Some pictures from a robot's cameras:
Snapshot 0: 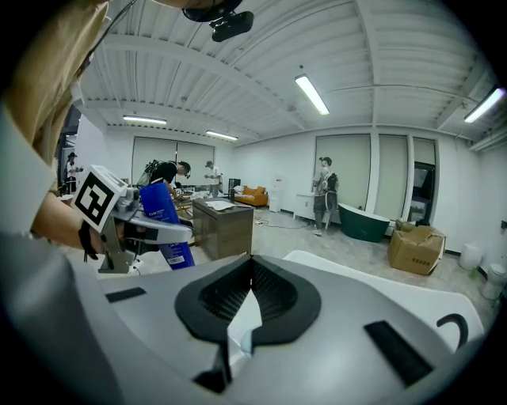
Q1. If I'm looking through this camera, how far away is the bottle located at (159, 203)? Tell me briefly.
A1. The depth is 0.16 m.

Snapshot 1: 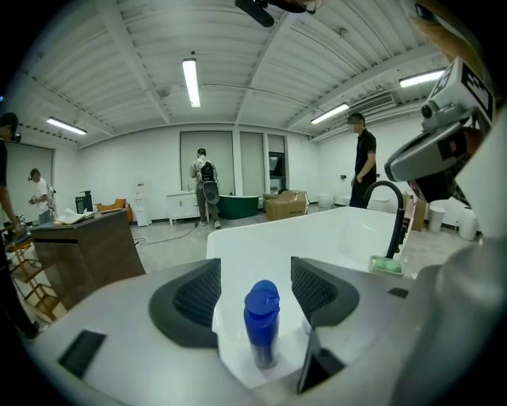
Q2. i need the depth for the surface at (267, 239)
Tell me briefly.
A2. Looks like 0.76 m.

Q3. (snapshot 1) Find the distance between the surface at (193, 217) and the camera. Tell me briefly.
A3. About 2.62 m.

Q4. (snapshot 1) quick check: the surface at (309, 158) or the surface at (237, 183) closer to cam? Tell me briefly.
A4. It looks like the surface at (237, 183) is nearer.

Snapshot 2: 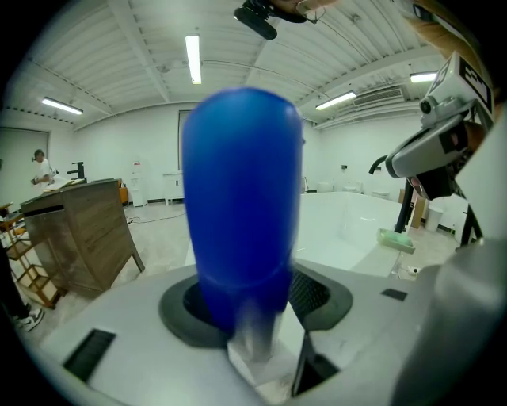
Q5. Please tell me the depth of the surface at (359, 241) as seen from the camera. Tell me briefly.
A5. I'd say 0.86 m.

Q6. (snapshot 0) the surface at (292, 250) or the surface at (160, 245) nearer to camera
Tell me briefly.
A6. The surface at (160, 245) is closest.

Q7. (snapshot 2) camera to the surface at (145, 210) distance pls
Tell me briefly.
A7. 2.02 m, roughly.

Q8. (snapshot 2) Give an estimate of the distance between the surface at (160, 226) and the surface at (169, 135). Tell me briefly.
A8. Around 2.44 m, point to point.

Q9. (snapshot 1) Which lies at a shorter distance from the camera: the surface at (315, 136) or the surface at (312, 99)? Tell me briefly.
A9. The surface at (312, 99) sits closer.

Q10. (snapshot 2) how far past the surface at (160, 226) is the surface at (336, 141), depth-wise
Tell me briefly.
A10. My estimate is 1.94 m.

